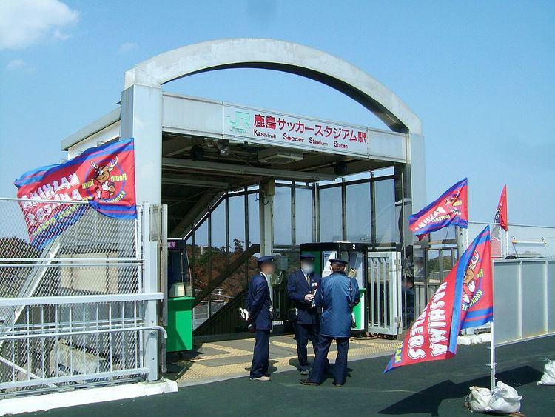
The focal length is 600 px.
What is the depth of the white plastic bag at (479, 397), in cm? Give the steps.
Edge pixels: (479, 386), (479, 412)
True size ≈ 28.1 cm
Size in the image = 412 − 386 = 26 px
Depth = focal length × true size / size in the image = 600 × 28.1 / 26 = 648.5 cm
